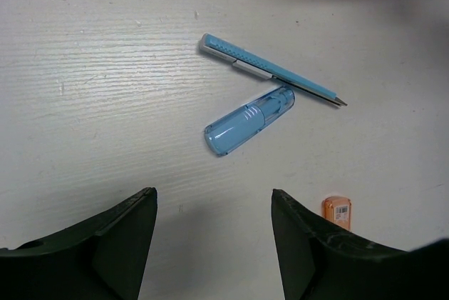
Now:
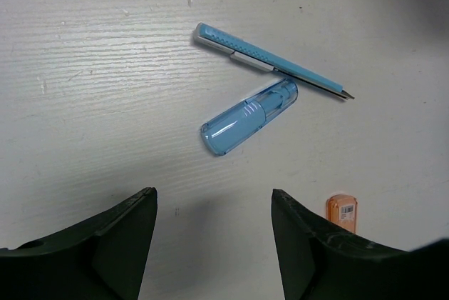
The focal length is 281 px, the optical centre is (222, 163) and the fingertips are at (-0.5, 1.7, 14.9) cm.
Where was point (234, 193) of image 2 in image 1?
[234, 192]
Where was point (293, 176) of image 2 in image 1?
[291, 177]
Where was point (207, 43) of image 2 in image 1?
[212, 52]
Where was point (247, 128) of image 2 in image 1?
[247, 130]
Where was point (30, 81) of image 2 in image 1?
[49, 83]
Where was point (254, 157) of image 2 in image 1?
[254, 158]
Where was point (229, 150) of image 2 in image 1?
[230, 151]
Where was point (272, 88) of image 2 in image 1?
[271, 94]
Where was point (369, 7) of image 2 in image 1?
[360, 22]
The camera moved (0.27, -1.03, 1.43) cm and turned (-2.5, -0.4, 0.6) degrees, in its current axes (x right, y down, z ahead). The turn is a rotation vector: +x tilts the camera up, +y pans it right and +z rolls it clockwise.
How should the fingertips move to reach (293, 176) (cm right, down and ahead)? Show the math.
In image 1: (291, 177)
Lens distortion: small
With the camera's turn undone = (291, 177) rotated by (2.5, 0.4, -0.6) degrees = (293, 164)
Shift in y = 164 - 176 = -12 px
Pixels from centre = 164 - 163 = 1 px
Depth = (focal length * move down - pixels from centre * move ahead) / shift = (281 * (-1.03) - 1 * 1.43) / (-12) = (-289.43 - 1.43) / (-12) = -290.86 / (-12) = 24.2 cm
Right of the camera = (x - centre x) * depth / focal length = (293 - 222) * 24.2 / 281 = 6.1 cm
Down from the camera = (y - centre y) * depth / focal length = (176 - 163) * 24.2 / 281 = 1.1 cm
From the fingertips = (right, down, depth) - fingertips = (6.1, 1.1, 24.2) - (-0.5, 1.7, 14.9) = (6.6, -0.6, 9.3) cm
Between the fingers? no
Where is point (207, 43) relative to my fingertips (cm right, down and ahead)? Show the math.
In image 1: (212, 52)
Lens distortion: small
With the camera's turn undone = (212, 52) rotated by (2.5, 0.4, -0.6) degrees = (213, 38)
Shift in x = 213 - 207 = 6 px, too small to triangulate
Depth ~ 19.4 cm
Right of the camera = (x - centre x) * depth / focal length = (207 - 222) * 19.4 / 281 = -1.0 cm
Down from the camera = (y - centre y) * depth / focal length = (43 - 163) * 19.4 / 281 = -8.3 cm
From the fingertips = (right, down, depth) - fingertips = (-1.0, -8.3, 19.4) - (-0.5, 1.7, 14.9) = (-0.5, -10.0, 4.5) cm
Between the fingers? no
